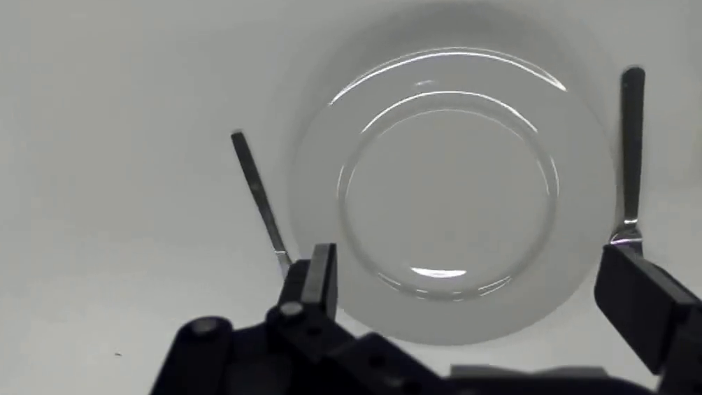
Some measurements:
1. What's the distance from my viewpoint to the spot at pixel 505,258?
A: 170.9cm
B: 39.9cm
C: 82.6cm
B
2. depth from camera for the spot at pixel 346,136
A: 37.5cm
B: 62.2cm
A
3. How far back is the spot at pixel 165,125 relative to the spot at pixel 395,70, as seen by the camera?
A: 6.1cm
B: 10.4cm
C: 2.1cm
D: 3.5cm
A
